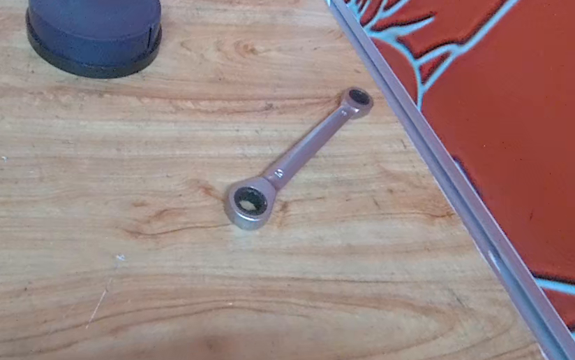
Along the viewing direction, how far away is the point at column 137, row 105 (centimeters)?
About 25.2cm

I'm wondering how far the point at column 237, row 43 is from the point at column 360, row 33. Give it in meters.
About 0.136m

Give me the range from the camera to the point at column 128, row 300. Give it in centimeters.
About 18.0cm

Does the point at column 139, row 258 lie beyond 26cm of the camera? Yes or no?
No

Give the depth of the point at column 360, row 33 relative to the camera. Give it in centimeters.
About 42.1cm

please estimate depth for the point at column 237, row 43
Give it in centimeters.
About 32.5cm

